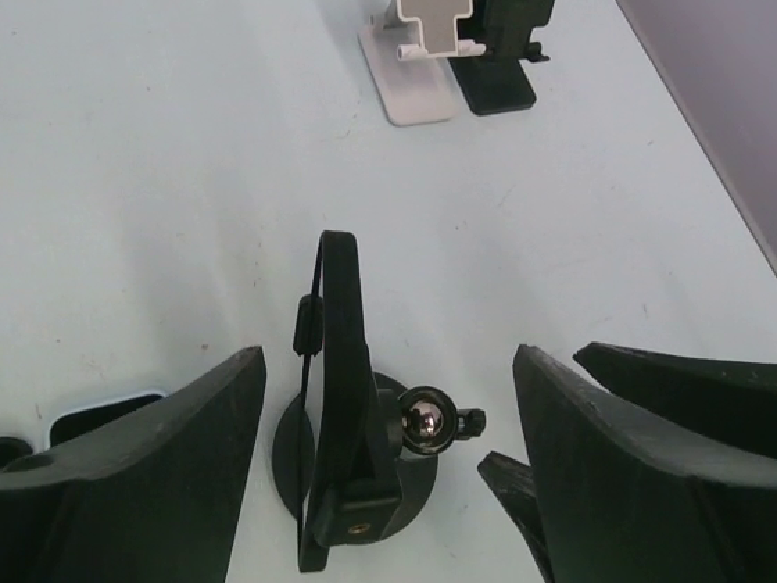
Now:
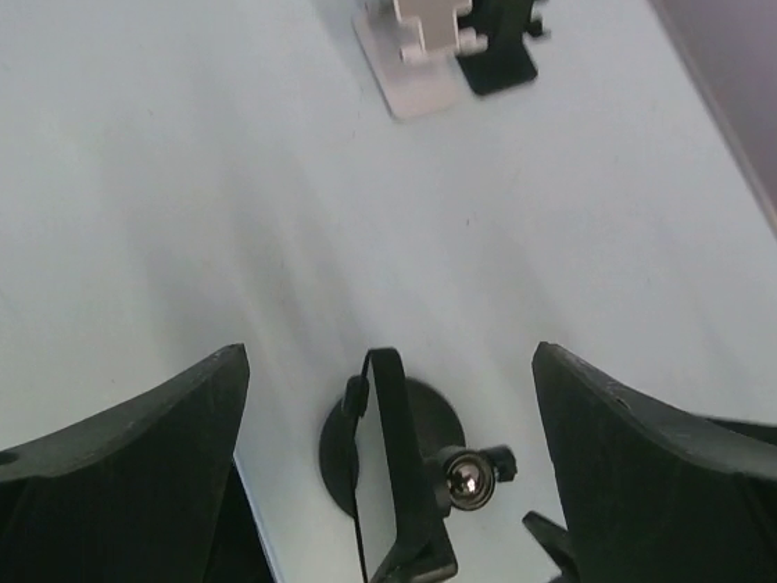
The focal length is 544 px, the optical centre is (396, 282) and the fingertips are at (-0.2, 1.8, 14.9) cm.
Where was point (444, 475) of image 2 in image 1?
[400, 410]
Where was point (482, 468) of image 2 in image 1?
[444, 412]
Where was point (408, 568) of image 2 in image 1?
[342, 488]
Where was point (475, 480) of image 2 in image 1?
[434, 421]
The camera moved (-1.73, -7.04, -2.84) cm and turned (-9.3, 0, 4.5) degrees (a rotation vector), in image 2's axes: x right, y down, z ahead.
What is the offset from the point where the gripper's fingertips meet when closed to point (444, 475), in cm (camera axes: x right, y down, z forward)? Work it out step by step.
Match in image 1: (400, 410)
Lens distortion: small
Corrected for the turn = (400, 410) rotated by (9.3, 0, -4.5) degrees = (406, 319)
Parallax in y = 319 - 475 = -156 px
Pixels from centre = 319 - 282 = 37 px
Depth = (focal length · move down - pixels from centre · move ahead) / parallax = (544 · (-7.04) - 37 · (-2.84)) / (-156) = (-3829.76 - (-105.08)) / (-156) = -3724.68 / (-156) = 23.9 cm
Right of the camera = (x - centre x) · depth / focal length = (444 - 396) · 23.9 / 544 = 2.1 cm
Down from the camera = (y - centre y) · depth / focal length = (475 - 282) · 23.9 / 544 = 8.5 cm
Offset = (right, down, depth) - fingertips = (2.1, 8.5, 23.9) - (-0.2, 1.8, 14.9) = (2.3, 6.7, 9.0) cm
Between the fingers? no
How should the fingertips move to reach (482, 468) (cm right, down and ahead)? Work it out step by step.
Match in image 1: (444, 412)
Lens distortion: small
Corrected for the turn = (444, 412) rotated by (9.3, 0, -4.5) degrees = (449, 317)
Parallax in y = 317 - 468 = -151 px
Pixels from centre = 317 - 282 = 35 px
Depth = (focal length · move down - pixels from centre · move ahead) / parallax = (544 · (-7.04) - 35 · (-2.84)) / (-151) = (-3829.76 - (-99.4)) / (-151) = -3730.36 / (-151) = 24.7 cm
Right of the camera = (x - centre x) · depth / focal length = (482 - 396) · 24.7 / 544 = 3.9 cm
Down from the camera = (y - centre y) · depth / focal length = (468 - 282) · 24.7 / 544 = 8.4 cm
Offset = (right, down, depth) - fingertips = (3.9, 8.4, 24.7) - (-0.2, 1.8, 14.9) = (4.1, 6.6, 9.8) cm
Between the fingers? no
